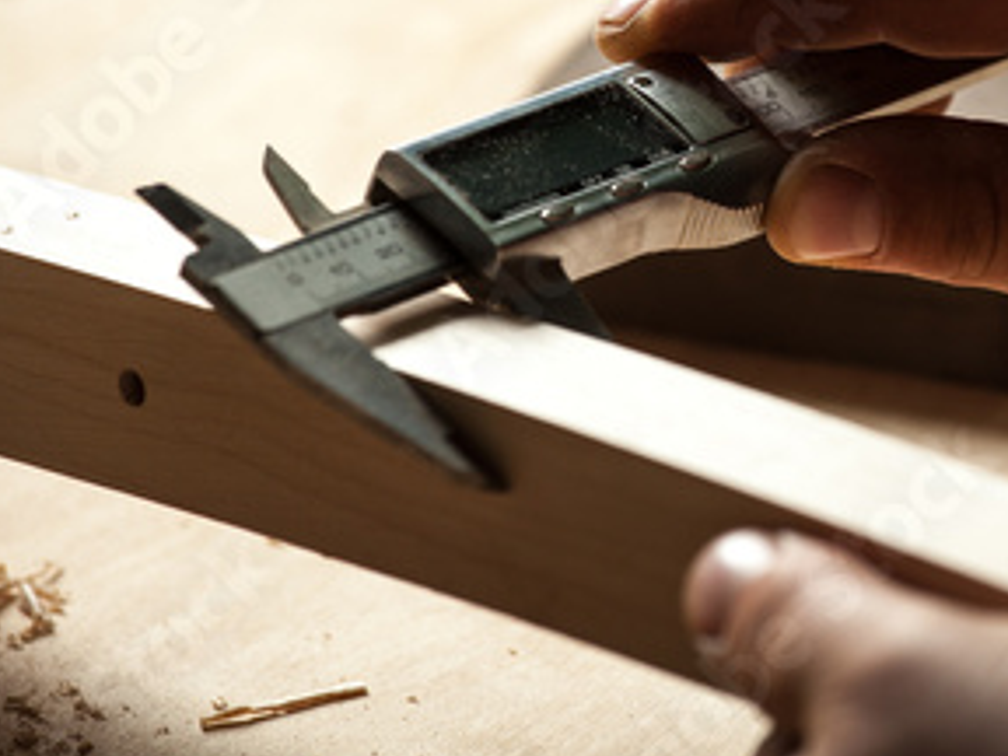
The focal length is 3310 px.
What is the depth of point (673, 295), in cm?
74.5
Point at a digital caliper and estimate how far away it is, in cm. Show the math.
Location: (533, 208)
Opposite edges: (232, 320), (995, 61)
Span in the image = √((995 - 232)² + (320 - 61)²) = 806 px
Actual span ≈ 14.8 cm
Depth = focal length · actual span / span in the image = 3310 · 14.8 / 806 = 60.8 cm
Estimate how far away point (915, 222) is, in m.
0.648
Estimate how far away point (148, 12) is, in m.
0.875
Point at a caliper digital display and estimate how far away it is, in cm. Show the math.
Location: (554, 152)
Opposite edges: (442, 176), (666, 124)
Span in the image = √((666 - 442)² + (176 - 124)²) = 230 px
Actual span ≈ 4.3 cm
Depth = focal length · actual span / span in the image = 3310 · 4.3 / 230 = 61.9 cm
